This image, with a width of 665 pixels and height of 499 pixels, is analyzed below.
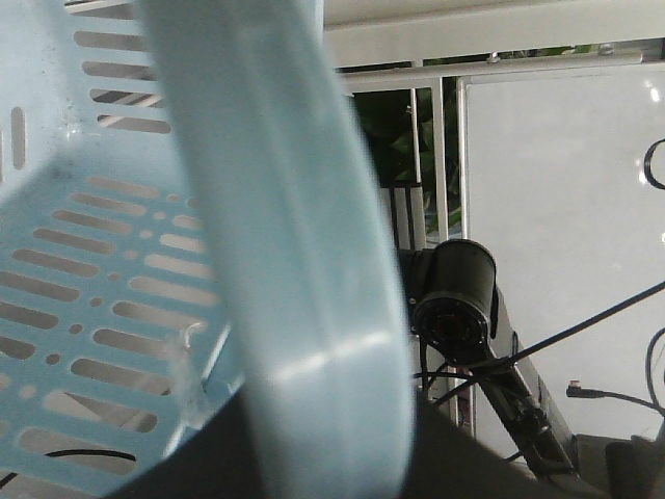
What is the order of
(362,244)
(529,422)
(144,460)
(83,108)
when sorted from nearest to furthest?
(362,244), (144,460), (83,108), (529,422)

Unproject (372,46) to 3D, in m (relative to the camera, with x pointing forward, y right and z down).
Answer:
(1.073, 0.105, -0.380)

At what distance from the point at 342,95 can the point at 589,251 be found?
1129 millimetres

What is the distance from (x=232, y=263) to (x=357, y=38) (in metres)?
1.08

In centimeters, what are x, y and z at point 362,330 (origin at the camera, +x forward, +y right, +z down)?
(6.5, 0.5, 1.3)

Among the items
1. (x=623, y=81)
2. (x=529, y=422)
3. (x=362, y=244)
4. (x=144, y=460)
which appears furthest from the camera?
(x=623, y=81)

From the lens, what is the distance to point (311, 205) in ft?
0.23

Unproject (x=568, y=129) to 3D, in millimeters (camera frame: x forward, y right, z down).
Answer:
(988, 472, -189)

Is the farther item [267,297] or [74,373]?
[74,373]

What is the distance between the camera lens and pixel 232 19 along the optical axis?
0.220 ft

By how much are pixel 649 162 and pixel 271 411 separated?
43.06 inches

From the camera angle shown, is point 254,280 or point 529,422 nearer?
point 254,280

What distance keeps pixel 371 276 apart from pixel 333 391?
0.052 feet

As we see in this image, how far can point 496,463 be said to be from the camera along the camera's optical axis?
70mm

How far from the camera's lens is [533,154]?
3.357 ft

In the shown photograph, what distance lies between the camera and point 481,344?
1.346 feet

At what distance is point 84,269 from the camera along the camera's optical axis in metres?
0.28

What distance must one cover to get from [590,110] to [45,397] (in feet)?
3.31

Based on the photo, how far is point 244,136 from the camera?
0.07 metres

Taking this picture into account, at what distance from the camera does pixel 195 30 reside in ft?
0.22

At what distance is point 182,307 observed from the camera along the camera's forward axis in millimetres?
275

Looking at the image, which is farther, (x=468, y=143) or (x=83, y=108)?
(x=468, y=143)

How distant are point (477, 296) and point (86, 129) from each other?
0.31 metres
